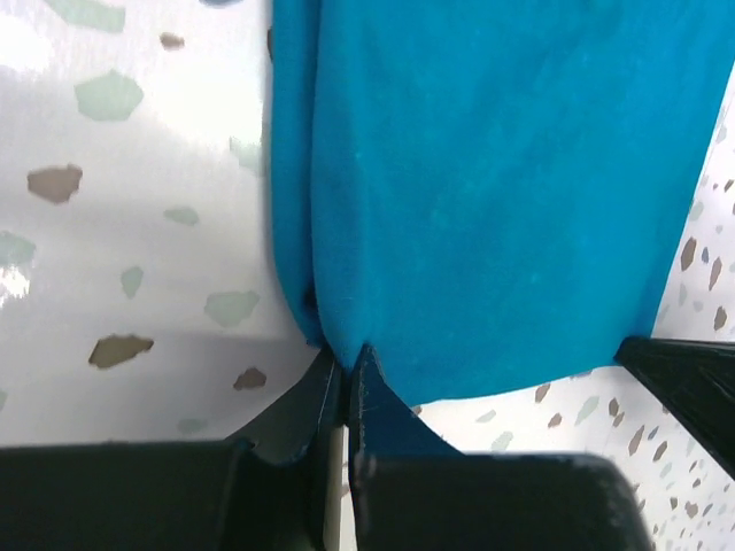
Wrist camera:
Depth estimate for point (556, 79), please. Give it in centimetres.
16.8 cm
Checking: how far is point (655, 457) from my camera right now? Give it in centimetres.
30.0 cm
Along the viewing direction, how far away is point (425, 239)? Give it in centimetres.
15.7 cm
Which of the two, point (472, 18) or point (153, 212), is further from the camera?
Point (472, 18)
